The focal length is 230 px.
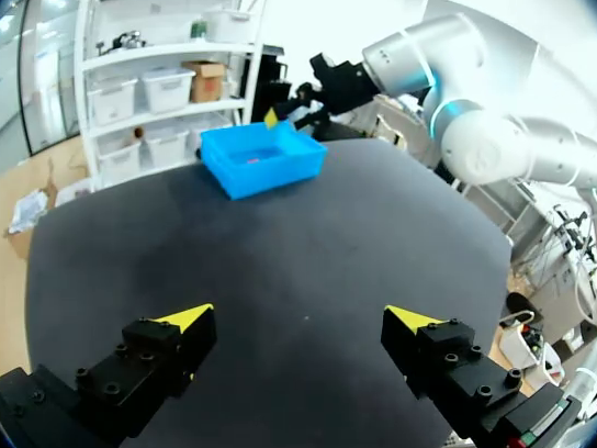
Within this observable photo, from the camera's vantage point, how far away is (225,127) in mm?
465

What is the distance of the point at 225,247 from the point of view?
32.7 centimetres

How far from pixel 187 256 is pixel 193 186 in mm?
170

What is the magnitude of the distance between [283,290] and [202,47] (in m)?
1.427

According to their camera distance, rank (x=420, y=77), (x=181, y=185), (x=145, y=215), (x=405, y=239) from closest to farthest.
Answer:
(x=420, y=77), (x=145, y=215), (x=181, y=185), (x=405, y=239)

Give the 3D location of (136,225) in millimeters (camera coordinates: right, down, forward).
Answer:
(-262, 3, 309)

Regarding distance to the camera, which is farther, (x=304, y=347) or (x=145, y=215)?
(x=145, y=215)

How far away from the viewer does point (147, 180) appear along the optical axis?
39.5 centimetres

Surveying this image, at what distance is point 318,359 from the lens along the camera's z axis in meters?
0.239

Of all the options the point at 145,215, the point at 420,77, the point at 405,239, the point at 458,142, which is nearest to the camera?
the point at 458,142

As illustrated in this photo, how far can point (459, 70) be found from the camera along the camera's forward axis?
0.664ft

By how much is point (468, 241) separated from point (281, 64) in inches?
72.09

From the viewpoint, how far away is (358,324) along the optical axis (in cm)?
28.3

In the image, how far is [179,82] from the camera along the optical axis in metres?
1.006

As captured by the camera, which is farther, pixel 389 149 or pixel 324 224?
pixel 389 149

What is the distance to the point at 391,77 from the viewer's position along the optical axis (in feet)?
0.839

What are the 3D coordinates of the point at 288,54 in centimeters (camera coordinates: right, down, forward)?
(-10.0, -163.3, 179.5)

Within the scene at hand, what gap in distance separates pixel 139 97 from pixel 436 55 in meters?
1.542

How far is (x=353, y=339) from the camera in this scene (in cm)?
26.5

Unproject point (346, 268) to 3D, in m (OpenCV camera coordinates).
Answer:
(0.074, 0.069, 0.351)

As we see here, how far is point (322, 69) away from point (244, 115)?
1386 mm

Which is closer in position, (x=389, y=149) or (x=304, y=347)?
(x=304, y=347)

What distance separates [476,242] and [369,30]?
2863 mm
